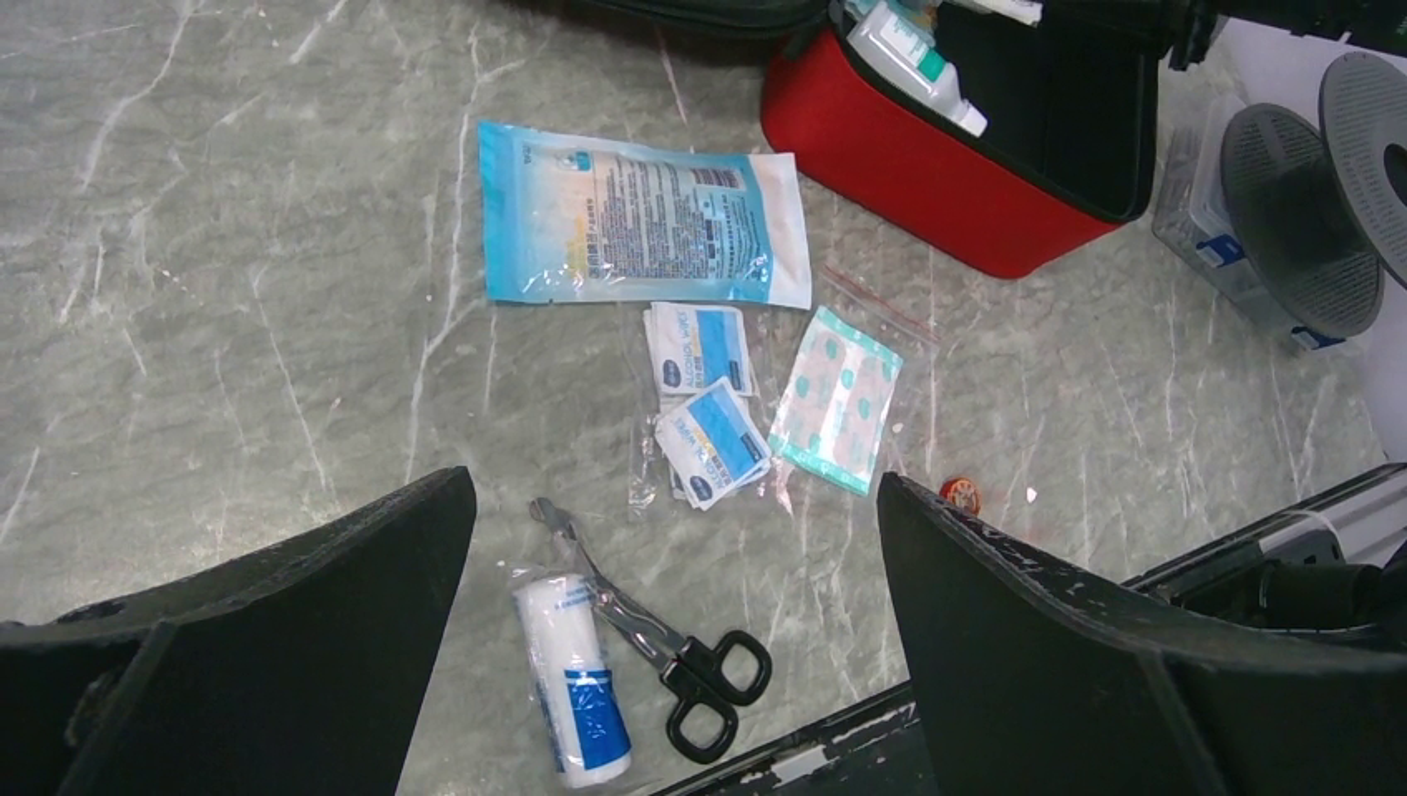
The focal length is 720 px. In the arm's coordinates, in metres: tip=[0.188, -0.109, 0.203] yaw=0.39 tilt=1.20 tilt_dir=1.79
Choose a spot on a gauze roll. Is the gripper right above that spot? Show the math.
Gauze roll: at (573, 689)
Spot straight below the gripper: (513, 548)
Error right in the image ≈ 0.024 m
Error up in the image ≈ -0.056 m
Image right, in the arm's axes = (cos(yaw), sin(yaw)) = (cos(0.39), sin(0.39)) = (0.925, 0.380)
Image up, in the arm's axes = (-sin(yaw), cos(yaw)) = (-0.380, 0.925)
Move = error right × image right + error up × image up = 0.024 × (0.925, 0.380) + (-0.056) × (-0.380, 0.925) = (0.043, -0.043) m
New position = tip + move = (0.188, -0.109) + (0.043, -0.043) = (0.231, -0.152) m
Length of the move = √(0.043² + (-0.043)²) = 0.061 m
Lined up (within 0.02 m)? 0.061 ≥ 0.02, so no
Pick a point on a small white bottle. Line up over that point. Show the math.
Small white bottle: at (886, 40)
Spot straight below the gripper: (513, 548)
Error right in the image ≈ 0.179 m
Error up in the image ≈ 0.295 m
Image right, in the arm's axes = (cos(yaw), sin(yaw)) = (cos(0.39), sin(0.39)) = (0.925, 0.380)
Image up, in the arm's axes = (-sin(yaw), cos(yaw)) = (-0.380, 0.925)
Move = error right × image right + error up × image up = 0.179 × (0.925, 0.380) + 0.295 × (-0.380, 0.925) = (0.053, 0.341) m
New position = tip + move = (0.188, -0.109) + (0.053, 0.341) = (0.241, 0.232) m
Length of the move = √(0.053² + 0.341²) = 0.345 m
Lined up already (within 0.02 m)? 0.345 ≥ 0.02, so no
